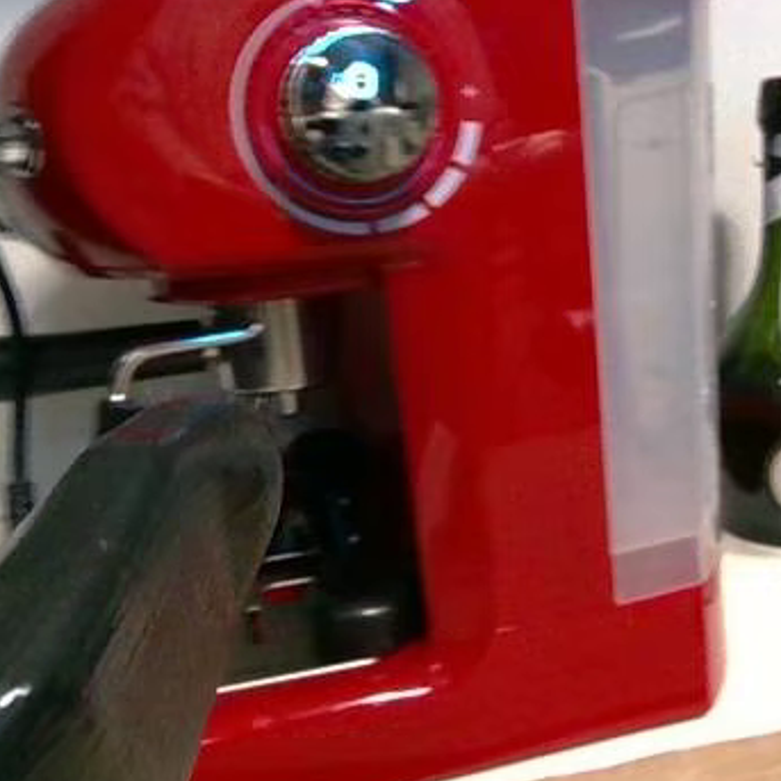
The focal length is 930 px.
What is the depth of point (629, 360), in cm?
30.6
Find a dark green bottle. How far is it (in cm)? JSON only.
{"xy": [768, 410], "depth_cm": 45.0}
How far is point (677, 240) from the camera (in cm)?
30.9
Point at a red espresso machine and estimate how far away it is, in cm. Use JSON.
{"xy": [422, 160], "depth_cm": 27.2}
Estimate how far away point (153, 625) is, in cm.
6.7
